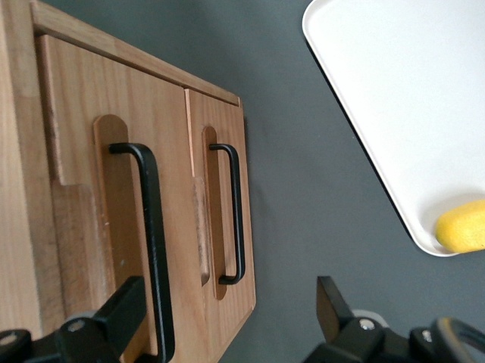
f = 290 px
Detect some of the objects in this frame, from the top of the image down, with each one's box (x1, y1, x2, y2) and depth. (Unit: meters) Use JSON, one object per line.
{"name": "white tray", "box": [303, 0, 485, 256], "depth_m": 0.373}
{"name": "wooden cabinet", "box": [0, 1, 255, 362], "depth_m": 0.182}
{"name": "yellow lemon", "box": [435, 200, 485, 253], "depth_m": 0.332}

